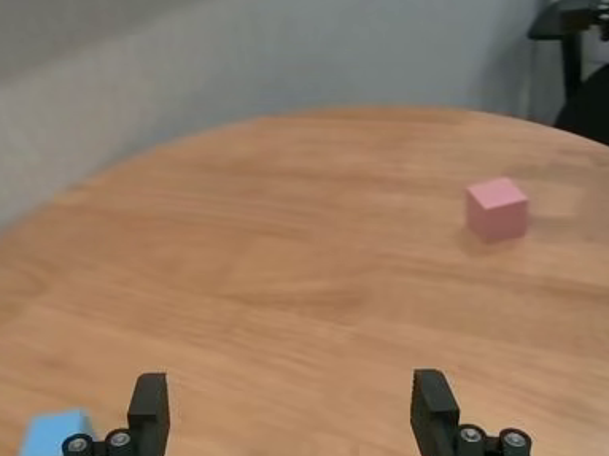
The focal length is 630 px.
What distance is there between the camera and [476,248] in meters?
0.438

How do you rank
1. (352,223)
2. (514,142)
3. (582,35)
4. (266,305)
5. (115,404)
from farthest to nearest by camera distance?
(582,35) > (514,142) > (352,223) > (266,305) > (115,404)

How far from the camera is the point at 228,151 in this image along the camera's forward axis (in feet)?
2.016

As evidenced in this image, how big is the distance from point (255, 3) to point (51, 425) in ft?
1.850

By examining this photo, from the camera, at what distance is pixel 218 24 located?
2.301ft

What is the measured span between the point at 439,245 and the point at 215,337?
168 mm

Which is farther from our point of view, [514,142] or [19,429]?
[514,142]

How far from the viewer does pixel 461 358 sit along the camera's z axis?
0.360m

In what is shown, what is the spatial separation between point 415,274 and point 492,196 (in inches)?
2.93

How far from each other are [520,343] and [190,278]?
228 mm

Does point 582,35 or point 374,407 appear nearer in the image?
point 374,407

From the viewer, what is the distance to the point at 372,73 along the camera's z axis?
966 millimetres

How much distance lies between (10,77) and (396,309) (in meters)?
0.391

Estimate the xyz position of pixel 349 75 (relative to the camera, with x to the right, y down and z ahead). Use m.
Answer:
(0.064, -0.225, 0.923)

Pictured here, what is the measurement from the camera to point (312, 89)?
0.865 meters

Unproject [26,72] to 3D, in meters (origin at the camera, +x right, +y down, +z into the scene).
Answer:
(-0.251, -0.141, 0.541)

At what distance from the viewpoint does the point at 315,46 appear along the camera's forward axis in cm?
84.7

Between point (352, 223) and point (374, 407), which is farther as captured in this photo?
point (352, 223)

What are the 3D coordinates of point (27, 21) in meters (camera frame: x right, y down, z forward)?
(-0.245, -0.183, 0.529)

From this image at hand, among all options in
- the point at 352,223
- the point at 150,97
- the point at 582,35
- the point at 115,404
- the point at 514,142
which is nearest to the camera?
the point at 115,404

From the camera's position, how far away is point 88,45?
582 millimetres

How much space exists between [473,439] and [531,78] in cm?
146.1

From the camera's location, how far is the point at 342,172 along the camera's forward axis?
54.8 centimetres
